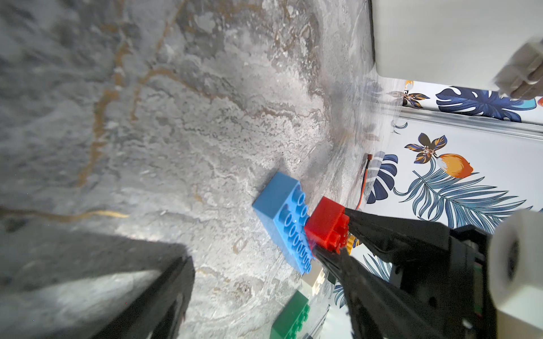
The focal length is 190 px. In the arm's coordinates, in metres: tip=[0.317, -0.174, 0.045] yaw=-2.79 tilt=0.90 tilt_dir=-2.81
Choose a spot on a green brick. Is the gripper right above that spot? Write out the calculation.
Green brick: pixel (291, 319)
Spot straight below the gripper: (224, 233)
Error right in the picture: about 0.071 m
Error up in the picture: about -0.196 m
Picture right, in the arm's axes = (cos(yaw), sin(yaw)) = (cos(-2.79), sin(-2.79)) = (-0.939, -0.344)
Picture up, in the arm's axes = (-sin(yaw), cos(yaw)) = (0.344, -0.939)
Move = error right * picture right + error up * picture up = 0.071 * (-0.939, -0.344) + (-0.196) * (0.344, -0.939) = (-0.134, 0.160) m
New position = tip + move = (0.317, -0.174) + (-0.134, 0.160) = (0.183, -0.014) m
Distance to move = sqrt((-0.134)^2 + 0.160^2) = 0.209 m
Lined up (within 0.02 m)? 0.209 >= 0.02, so no
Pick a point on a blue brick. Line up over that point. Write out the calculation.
Blue brick: pixel (280, 206)
Spot straight below the gripper: (224, 233)
Error right in the picture: about 0.031 m
Error up in the picture: about 0.008 m
Picture right, in the arm's axes = (cos(yaw), sin(yaw)) = (cos(-2.79), sin(-2.79)) = (-0.939, -0.344)
Picture up, in the arm's axes = (-sin(yaw), cos(yaw)) = (0.344, -0.939)
Move = error right * picture right + error up * picture up = 0.031 * (-0.939, -0.344) + 0.008 * (0.344, -0.939) = (-0.026, -0.018) m
New position = tip + move = (0.317, -0.174) + (-0.026, -0.018) = (0.291, -0.192) m
Distance to move = sqrt((-0.026)^2 + (-0.018)^2) = 0.032 m
Already lined up (within 0.02 m)? 0.032 >= 0.02, so no
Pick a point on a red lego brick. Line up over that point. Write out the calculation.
Red lego brick: pixel (327, 226)
Spot straight below the gripper: (224, 233)
Error right in the picture: about 0.078 m
Error up in the picture: about -0.035 m (measured in the arm's xy plane; from this camera angle, the point appears above the landing spot)
Picture right, in the arm's axes = (cos(yaw), sin(yaw)) = (cos(-2.79), sin(-2.79)) = (-0.939, -0.344)
Picture up, in the arm's axes = (-sin(yaw), cos(yaw)) = (0.344, -0.939)
Move = error right * picture right + error up * picture up = 0.078 * (-0.939, -0.344) + (-0.035) * (0.344, -0.939) = (-0.085, 0.006) m
New position = tip + move = (0.317, -0.174) + (-0.085, 0.006) = (0.232, -0.168) m
Distance to move = sqrt((-0.085)^2 + 0.006^2) = 0.085 m
Already lined up (within 0.02 m)? 0.085 >= 0.02, so no
